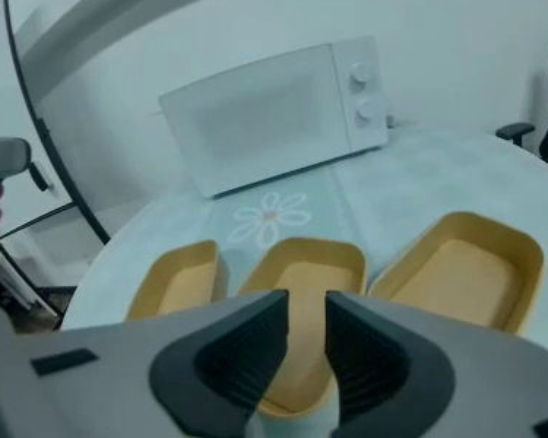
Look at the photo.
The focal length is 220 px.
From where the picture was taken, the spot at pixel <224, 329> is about 7.3 cm away.
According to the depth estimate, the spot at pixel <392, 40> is 55.5 cm from the camera.
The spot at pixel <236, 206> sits 46.3 cm from the camera.
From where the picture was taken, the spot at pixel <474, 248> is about 18.7 cm away.
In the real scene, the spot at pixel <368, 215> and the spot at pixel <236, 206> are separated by 27.0 cm, point to point.
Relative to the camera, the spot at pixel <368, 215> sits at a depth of 30.6 cm.
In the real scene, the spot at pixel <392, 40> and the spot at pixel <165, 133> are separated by 95.3 cm, point to point.
